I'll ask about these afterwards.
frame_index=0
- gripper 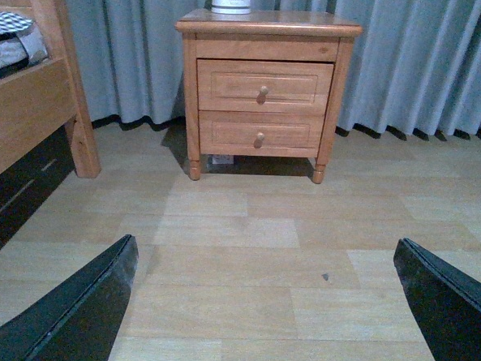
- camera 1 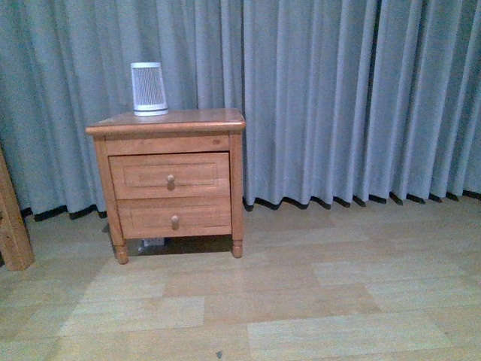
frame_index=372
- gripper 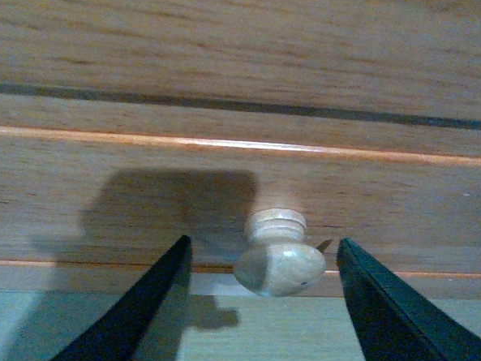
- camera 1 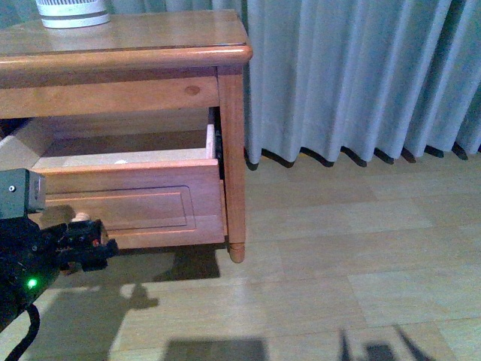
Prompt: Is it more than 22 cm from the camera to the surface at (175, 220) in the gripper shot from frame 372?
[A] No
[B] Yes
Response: [A]

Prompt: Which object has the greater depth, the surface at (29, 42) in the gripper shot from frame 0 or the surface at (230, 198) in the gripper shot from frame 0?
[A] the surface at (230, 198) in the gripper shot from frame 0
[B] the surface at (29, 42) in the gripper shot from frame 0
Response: [A]

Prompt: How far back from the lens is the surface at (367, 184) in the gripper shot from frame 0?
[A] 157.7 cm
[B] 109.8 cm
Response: [B]

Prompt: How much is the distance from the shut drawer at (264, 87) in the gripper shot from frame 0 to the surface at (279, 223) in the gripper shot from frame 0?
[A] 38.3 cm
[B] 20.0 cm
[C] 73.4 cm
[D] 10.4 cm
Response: [A]

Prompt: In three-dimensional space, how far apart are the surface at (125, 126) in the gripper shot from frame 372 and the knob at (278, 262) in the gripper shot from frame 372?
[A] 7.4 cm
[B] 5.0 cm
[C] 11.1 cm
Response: [B]

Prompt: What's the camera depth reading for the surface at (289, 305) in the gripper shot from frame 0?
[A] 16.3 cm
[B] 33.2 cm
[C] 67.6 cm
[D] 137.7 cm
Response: [C]

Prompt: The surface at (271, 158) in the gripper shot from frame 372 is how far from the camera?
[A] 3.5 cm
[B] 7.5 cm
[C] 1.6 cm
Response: [B]

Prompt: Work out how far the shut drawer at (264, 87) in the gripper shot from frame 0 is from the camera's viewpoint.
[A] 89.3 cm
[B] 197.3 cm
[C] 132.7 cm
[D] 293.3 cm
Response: [A]

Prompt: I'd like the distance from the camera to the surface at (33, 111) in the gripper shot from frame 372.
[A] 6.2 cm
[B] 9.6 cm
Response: [A]

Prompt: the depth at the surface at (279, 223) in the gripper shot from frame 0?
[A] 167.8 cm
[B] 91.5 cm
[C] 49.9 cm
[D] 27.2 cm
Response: [B]

